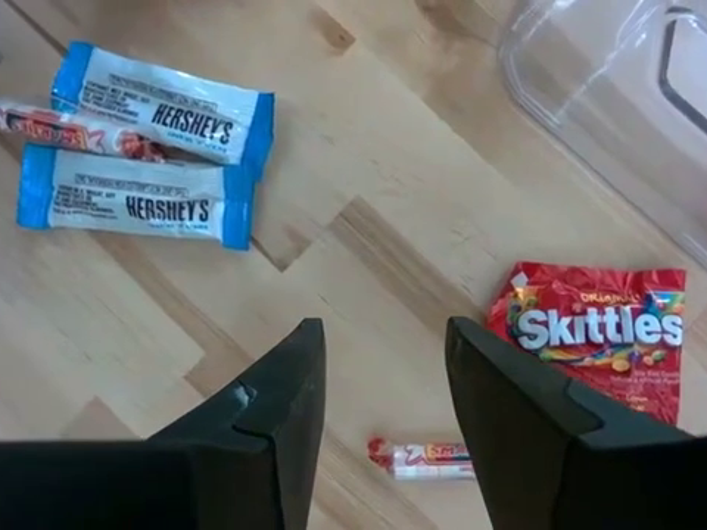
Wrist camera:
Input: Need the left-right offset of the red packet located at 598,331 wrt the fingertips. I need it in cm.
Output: right by 8
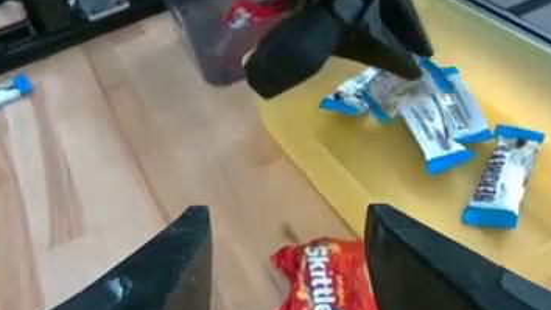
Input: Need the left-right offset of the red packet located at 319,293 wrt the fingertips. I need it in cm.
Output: right by 3
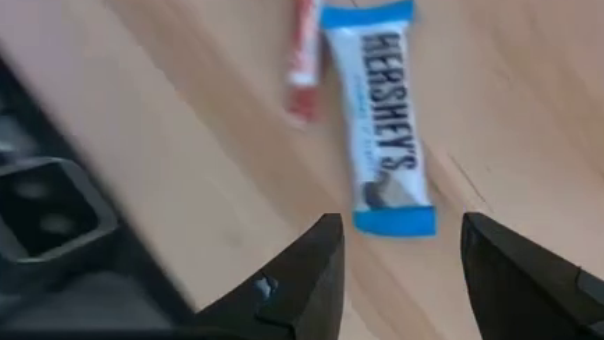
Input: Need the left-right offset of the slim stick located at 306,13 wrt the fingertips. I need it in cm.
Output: left by 3
